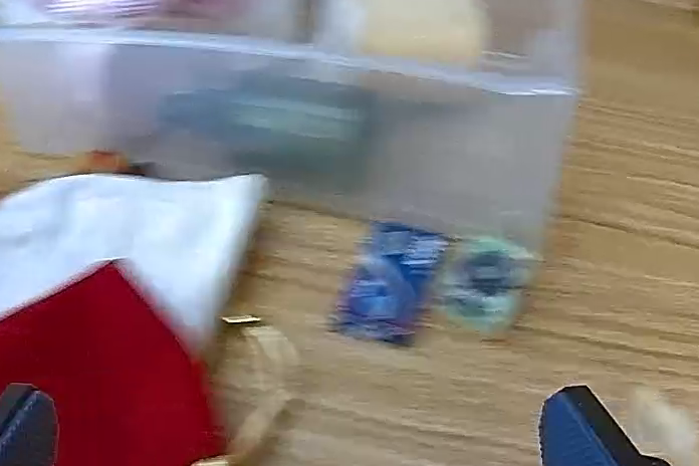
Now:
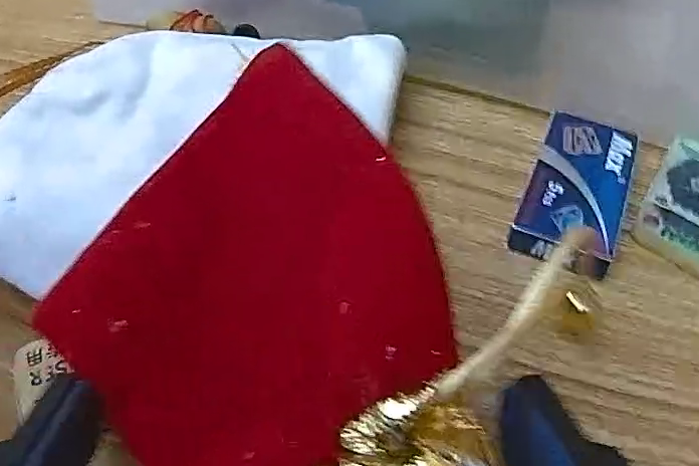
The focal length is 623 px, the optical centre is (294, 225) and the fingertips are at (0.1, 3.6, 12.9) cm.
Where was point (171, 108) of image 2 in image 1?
[77, 247]
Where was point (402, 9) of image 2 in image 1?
[262, 144]
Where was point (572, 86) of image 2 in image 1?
[393, 199]
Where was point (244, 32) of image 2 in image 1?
[138, 171]
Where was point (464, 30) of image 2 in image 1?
[309, 159]
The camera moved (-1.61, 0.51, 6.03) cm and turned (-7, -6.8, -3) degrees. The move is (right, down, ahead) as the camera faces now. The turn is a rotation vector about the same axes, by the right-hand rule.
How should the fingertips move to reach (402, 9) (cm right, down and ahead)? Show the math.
In image 1: (262, 144)
Lens distortion: too large to triangulate
Depth ~ 17.1 cm
Right of the camera ~ 3.1 cm
Down from the camera ~ -6.3 cm
From the fingertips = (right, down, depth) - fingertips = (3.1, -6.3, 17.1) - (0.1, 3.6, 12.9) = (3.0, -9.9, 4.2) cm
Between the fingers? no
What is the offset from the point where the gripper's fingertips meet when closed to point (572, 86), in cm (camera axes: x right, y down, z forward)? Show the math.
In image 1: (393, 199)
Lens distortion: too large to triangulate
Depth ~ 16.0 cm
Right of the camera ~ 7.9 cm
Down from the camera ~ -3.9 cm
From the fingertips = (right, down, depth) - fingertips = (7.9, -3.9, 16.0) - (0.1, 3.6, 12.9) = (7.8, -7.5, 3.1) cm
Between the fingers? no
